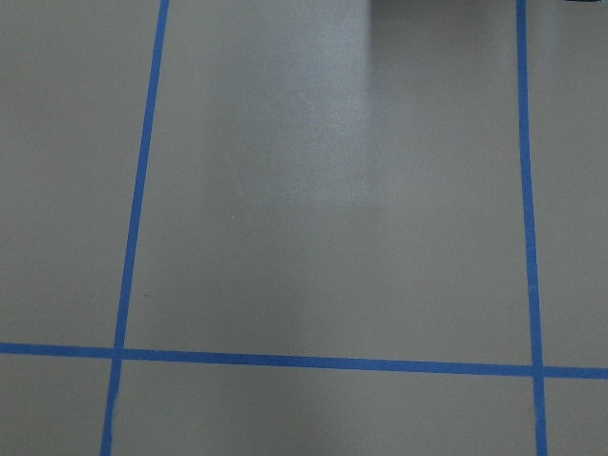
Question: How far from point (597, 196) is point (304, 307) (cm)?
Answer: Estimated: 31.7 centimetres.

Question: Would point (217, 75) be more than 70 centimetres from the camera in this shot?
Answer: no

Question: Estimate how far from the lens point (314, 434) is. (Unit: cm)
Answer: Somewhere near 41.0 centimetres.

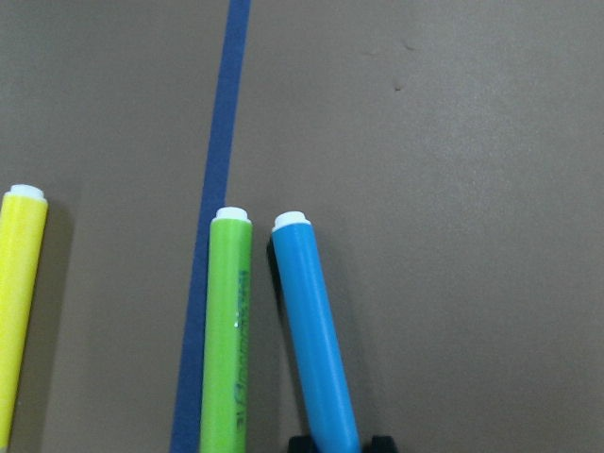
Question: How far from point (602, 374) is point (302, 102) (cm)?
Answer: Estimated: 15.5 centimetres.

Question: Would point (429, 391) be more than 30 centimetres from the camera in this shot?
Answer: no

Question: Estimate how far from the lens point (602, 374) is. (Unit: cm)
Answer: Somewhere near 15.4 centimetres.

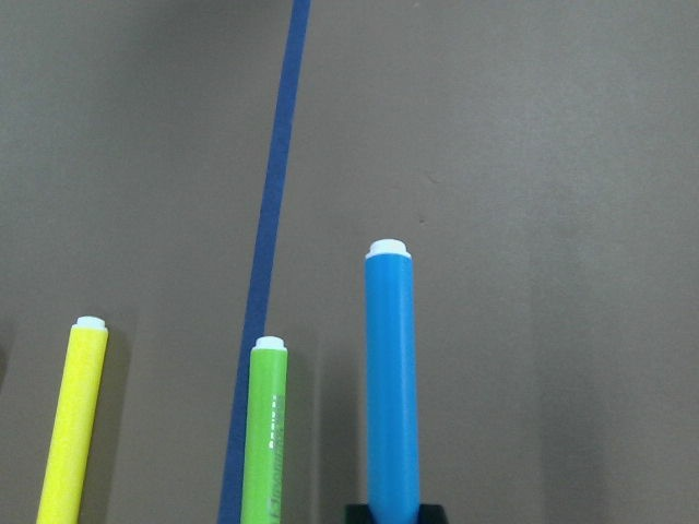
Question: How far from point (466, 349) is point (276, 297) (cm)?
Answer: Estimated: 8.9 centimetres.

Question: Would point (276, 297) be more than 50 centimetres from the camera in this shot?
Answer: no

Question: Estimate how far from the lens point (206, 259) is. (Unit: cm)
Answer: Somewhere near 24.5 centimetres.

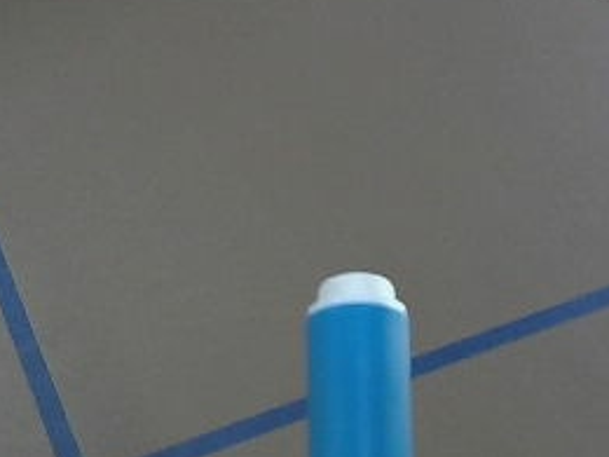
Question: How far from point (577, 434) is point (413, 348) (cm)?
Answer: Estimated: 8.1 centimetres.

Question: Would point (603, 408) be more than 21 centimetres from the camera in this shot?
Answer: yes

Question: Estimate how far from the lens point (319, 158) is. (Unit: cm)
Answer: Somewhere near 56.5 centimetres.

